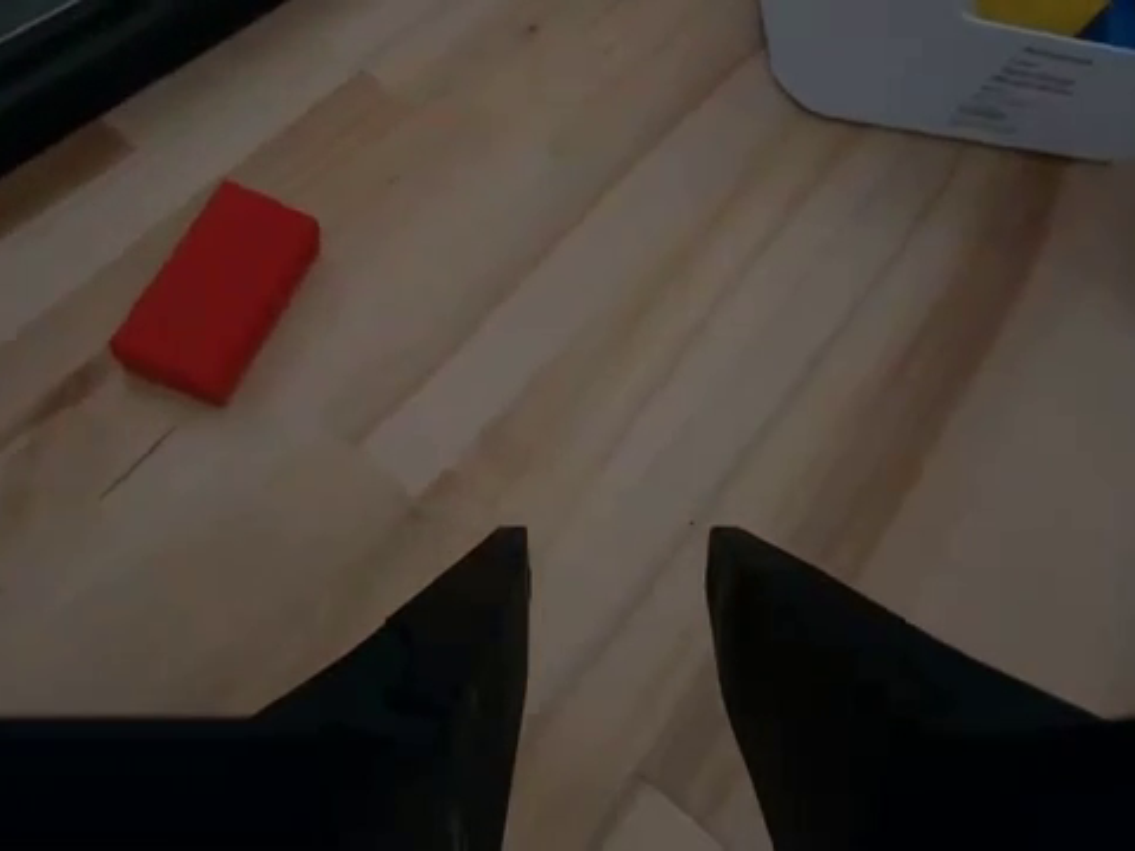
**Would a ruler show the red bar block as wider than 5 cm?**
no

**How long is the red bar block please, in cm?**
approximately 6.3 cm

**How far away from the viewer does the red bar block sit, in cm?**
approximately 21.1 cm

